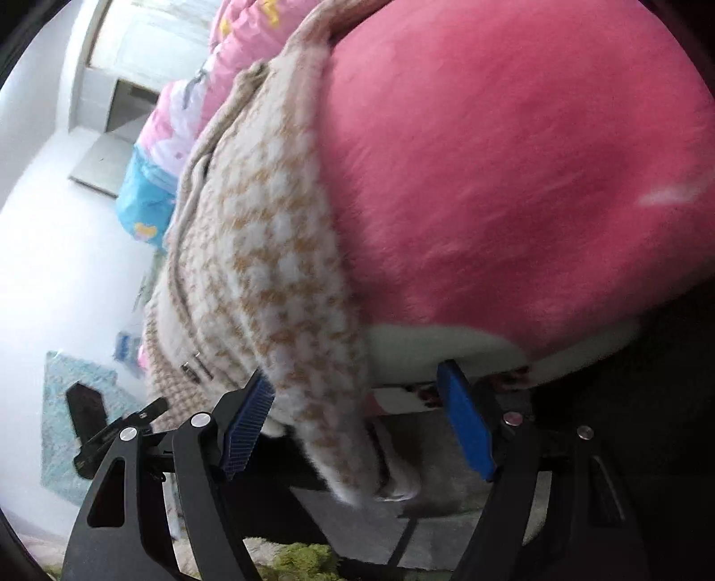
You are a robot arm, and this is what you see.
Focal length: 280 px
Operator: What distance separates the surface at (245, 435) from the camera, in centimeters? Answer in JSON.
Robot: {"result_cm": 7.9}
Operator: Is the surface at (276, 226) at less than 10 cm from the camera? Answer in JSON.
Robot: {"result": true}
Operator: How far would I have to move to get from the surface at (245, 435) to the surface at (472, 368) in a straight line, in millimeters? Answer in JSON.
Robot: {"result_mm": 86}
